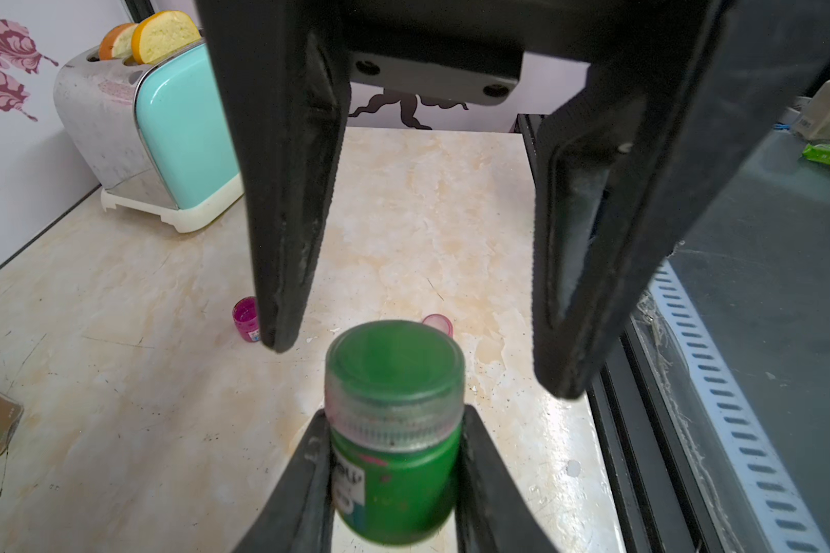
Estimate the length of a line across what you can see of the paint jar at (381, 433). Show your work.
Actual span ≈ 2.8 cm
Edge pixels: (331, 433), (459, 433)
Span in pixels = 459 - 331 = 128 px
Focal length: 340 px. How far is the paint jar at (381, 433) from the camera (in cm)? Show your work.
Distance from the camera = focal length · actual span / span in pixels = 340 · 2.8 / 128 = 7.4 cm
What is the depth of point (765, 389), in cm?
30.7
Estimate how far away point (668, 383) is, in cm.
31.3
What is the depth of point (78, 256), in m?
0.460
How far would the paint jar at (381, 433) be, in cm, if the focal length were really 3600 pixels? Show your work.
Distance from the camera = focal length · actual span / span in pixels = 3600 · 2.8 / 128 = 78.8 cm
